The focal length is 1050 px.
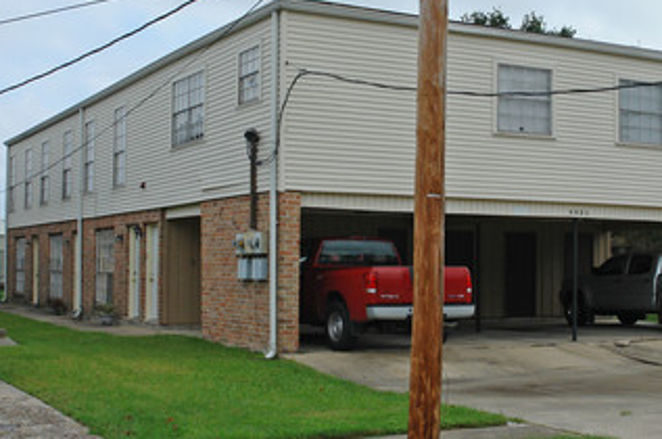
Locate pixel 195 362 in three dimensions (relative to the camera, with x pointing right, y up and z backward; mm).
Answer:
(-2032, -2158, -16120)

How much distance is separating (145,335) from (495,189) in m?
7.51

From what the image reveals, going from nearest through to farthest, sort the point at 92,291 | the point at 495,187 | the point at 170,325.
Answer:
the point at 495,187, the point at 170,325, the point at 92,291

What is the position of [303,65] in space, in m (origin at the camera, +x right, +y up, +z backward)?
(-0.44, 2.56, -17.54)

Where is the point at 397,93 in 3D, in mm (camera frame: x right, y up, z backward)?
(1181, 2224, -18392)

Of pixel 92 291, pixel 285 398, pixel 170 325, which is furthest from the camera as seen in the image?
pixel 92 291

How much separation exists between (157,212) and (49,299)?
10282 mm

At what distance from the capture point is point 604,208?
68.0 feet

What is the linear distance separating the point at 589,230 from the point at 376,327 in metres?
10.9

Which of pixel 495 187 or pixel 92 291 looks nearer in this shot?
pixel 495 187

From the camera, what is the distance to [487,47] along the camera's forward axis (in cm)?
1935

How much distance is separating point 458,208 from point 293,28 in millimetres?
4492

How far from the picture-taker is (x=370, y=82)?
18135 millimetres

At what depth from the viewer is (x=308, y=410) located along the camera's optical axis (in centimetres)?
1153

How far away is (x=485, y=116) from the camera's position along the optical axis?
63.2 feet

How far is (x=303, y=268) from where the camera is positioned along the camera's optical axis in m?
19.4

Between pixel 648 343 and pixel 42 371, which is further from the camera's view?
pixel 648 343

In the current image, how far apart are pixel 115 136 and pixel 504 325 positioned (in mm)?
10654

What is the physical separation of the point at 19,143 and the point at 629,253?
22347 millimetres

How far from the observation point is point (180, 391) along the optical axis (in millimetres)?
12818

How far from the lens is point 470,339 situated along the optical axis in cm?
2074

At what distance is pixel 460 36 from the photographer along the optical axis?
19.1 m

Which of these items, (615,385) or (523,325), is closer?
(615,385)
